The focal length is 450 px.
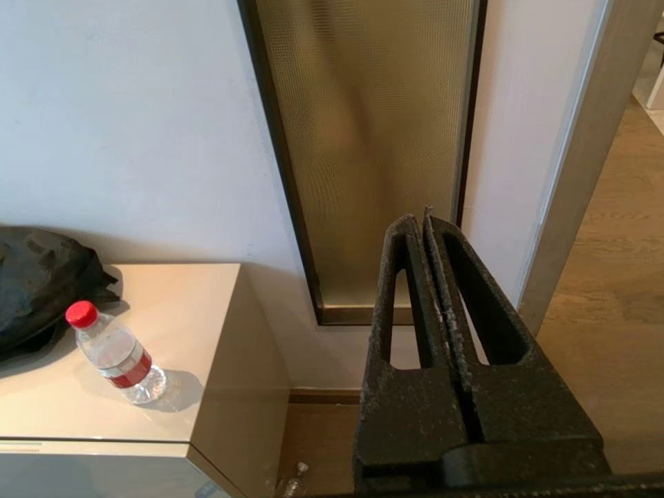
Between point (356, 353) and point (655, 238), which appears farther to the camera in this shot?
point (655, 238)

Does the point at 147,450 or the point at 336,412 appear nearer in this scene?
the point at 147,450

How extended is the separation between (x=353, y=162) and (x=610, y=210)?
1.444 meters

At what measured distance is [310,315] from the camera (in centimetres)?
100.8

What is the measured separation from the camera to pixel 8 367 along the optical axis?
0.774m

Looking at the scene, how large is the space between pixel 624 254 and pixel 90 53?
1.667m

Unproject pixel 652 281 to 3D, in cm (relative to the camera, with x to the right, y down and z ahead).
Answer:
(108.9, 10.9, 144.2)

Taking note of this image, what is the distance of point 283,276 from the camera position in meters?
0.907

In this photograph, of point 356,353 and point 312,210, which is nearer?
point 312,210

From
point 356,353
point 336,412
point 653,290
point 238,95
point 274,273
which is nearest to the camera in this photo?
point 238,95

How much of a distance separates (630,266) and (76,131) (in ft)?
5.417

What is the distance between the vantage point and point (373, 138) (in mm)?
654

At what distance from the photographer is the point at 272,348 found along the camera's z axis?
1090 mm

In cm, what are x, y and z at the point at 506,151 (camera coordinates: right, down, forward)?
(25.1, -14.1, 62.8)

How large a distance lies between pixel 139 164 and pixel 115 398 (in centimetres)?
36.8

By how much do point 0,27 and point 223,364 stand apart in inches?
22.16

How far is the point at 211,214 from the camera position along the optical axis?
795 millimetres

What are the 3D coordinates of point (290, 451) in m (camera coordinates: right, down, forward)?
(-0.111, 0.553, 1.225)

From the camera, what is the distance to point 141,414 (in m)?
0.691

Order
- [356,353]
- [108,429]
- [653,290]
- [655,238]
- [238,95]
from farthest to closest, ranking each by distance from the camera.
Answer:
[655,238]
[653,290]
[356,353]
[108,429]
[238,95]

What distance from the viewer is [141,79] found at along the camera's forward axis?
2.016ft

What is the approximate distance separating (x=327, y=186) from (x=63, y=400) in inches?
21.05

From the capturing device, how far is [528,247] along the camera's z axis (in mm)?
773
